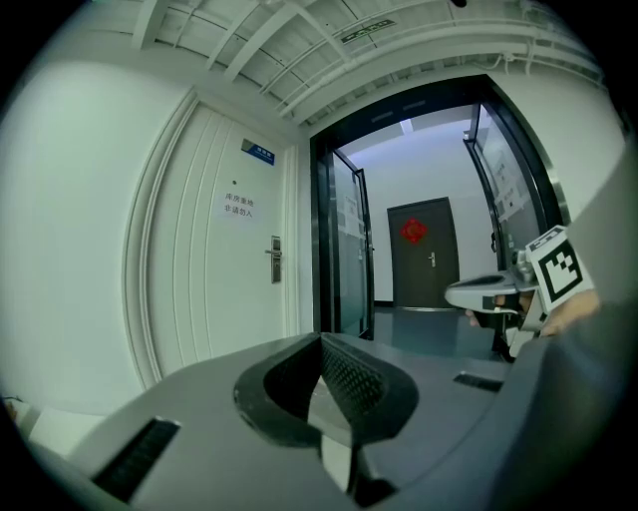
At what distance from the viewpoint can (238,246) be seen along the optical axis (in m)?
0.865

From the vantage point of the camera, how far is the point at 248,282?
89.3 cm

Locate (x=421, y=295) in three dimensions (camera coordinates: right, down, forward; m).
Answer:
(2.230, 0.879, 2.872)

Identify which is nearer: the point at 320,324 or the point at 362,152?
the point at 320,324

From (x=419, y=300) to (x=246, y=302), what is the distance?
341.1 cm

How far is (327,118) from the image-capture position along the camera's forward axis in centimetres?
140.5

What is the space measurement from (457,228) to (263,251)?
3.665 meters

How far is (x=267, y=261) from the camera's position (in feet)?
3.334

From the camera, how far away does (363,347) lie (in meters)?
0.082

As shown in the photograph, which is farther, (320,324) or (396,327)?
(396,327)

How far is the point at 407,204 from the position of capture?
10.314 feet

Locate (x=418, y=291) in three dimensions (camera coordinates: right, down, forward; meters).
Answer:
(2.174, 0.794, 2.916)

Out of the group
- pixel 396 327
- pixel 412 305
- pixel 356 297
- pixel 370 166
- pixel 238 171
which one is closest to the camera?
pixel 238 171

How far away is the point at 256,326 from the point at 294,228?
771mm

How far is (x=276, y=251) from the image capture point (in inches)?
42.17

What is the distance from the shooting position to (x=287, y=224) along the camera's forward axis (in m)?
1.142

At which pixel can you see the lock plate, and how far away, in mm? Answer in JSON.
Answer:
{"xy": [275, 258], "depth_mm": 1064}

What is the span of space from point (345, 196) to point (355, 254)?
2.114 feet

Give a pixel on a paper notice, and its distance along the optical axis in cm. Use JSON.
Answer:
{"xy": [236, 205], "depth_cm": 86.8}
